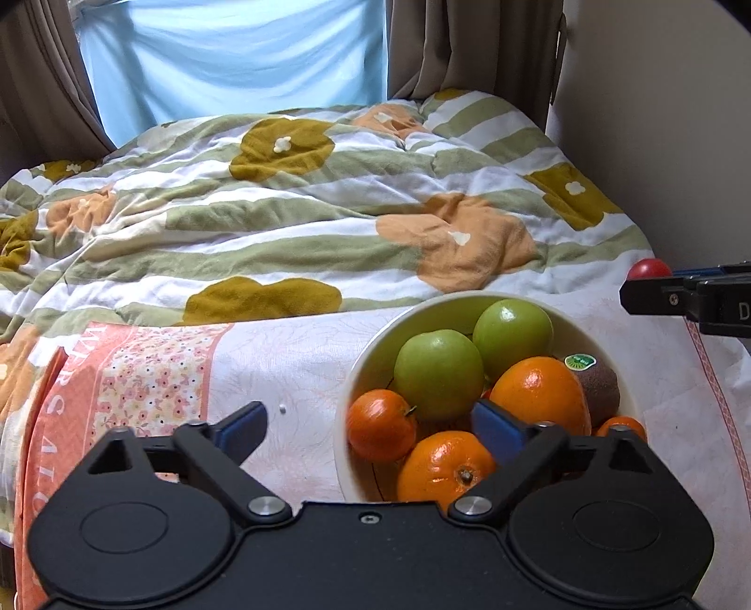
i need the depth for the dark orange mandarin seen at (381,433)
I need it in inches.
6.8 inches from the camera.

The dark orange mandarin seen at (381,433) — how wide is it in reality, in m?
I'd say 0.037 metres.

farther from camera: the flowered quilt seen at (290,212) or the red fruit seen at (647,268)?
That would be the flowered quilt.

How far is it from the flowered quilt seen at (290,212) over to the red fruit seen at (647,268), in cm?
Straight line: 60.0 centimetres.

